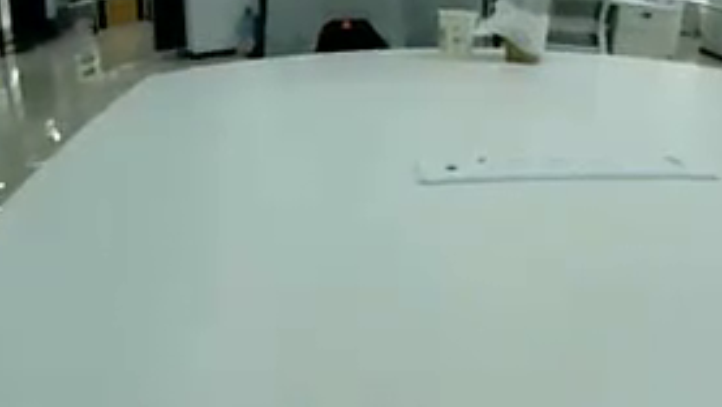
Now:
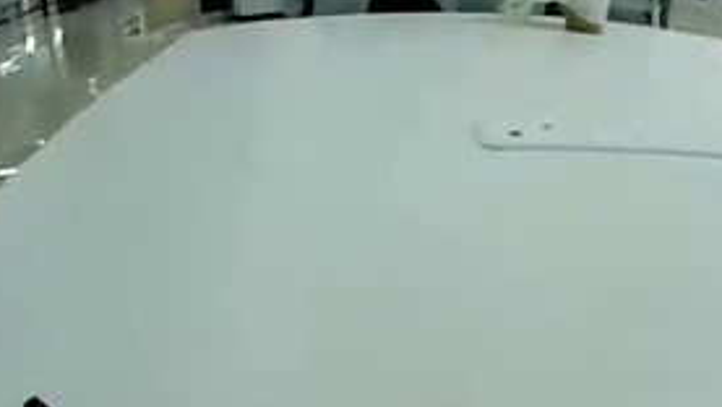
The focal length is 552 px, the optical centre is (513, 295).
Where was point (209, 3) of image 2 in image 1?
[163, 41]
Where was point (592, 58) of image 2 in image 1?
[532, 88]
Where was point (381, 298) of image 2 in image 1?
[332, 325]
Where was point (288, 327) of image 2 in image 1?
[251, 353]
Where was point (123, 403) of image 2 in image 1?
out of view
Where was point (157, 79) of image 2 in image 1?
[119, 125]
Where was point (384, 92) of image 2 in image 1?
[332, 133]
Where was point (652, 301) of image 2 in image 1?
[575, 315]
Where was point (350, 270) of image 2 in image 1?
[304, 300]
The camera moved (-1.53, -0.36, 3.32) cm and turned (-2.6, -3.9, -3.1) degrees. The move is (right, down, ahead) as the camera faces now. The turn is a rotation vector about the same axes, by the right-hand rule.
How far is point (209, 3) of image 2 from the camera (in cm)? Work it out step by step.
Same point in image 1: (163, 41)
Lens distortion: too large to triangulate
Depth by eye ≈ 424.2 cm
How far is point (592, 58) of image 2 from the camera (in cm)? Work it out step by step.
Same point in image 1: (532, 88)
Lens distortion: too large to triangulate
Depth by eye ≈ 68.6 cm
